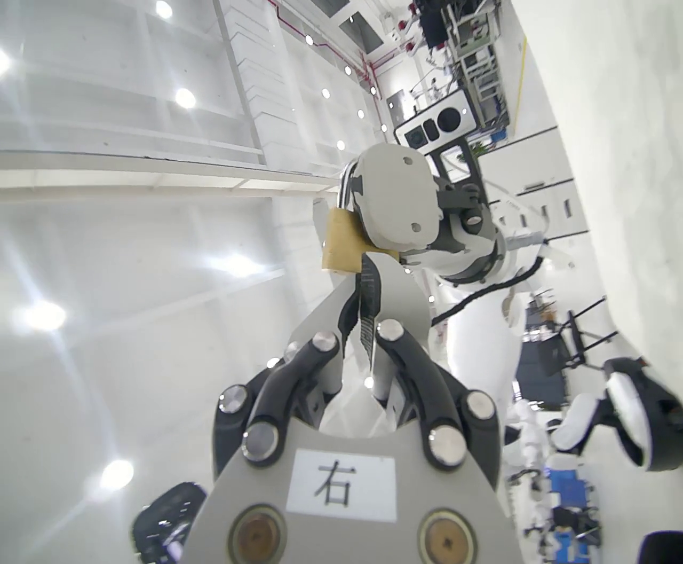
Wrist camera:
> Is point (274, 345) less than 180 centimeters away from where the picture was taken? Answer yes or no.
no
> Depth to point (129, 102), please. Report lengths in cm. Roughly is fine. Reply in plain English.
In this image, the depth of point (129, 102) is roughly 266 centimeters.
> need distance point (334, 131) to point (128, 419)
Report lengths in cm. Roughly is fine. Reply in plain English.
Taking depth into account, point (334, 131) and point (128, 419) are 565 centimeters apart.
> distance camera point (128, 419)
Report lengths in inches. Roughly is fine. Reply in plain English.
The distance between the lens and point (128, 419) is 84 inches.
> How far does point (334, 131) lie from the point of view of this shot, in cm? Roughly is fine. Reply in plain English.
Point (334, 131) is at a depth of 538 centimeters.
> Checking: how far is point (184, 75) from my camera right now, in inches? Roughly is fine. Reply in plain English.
The distance between the lens and point (184, 75) is 127 inches.
